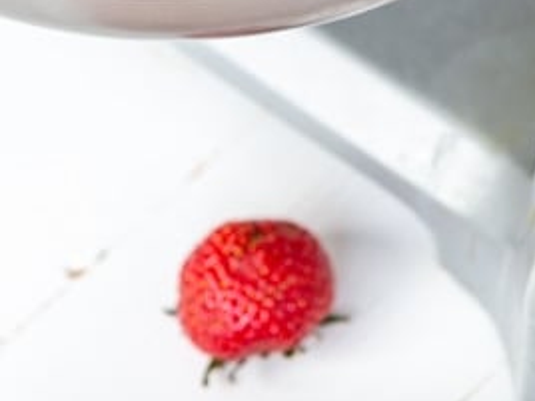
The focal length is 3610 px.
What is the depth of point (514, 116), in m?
0.75
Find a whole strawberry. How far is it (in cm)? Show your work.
Pixel: (254, 290)
Opposite edges: (184, 332), (324, 252)
Apparent size = sqrt((324 - 184)^2 + (332 - 252)^2) = 161 px
True size: about 3.3 cm
Depth = focal length * true size / apparent size = 3610 * 3.3 / 161 = 74.0 cm
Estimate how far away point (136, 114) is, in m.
0.80
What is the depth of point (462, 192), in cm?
74.2
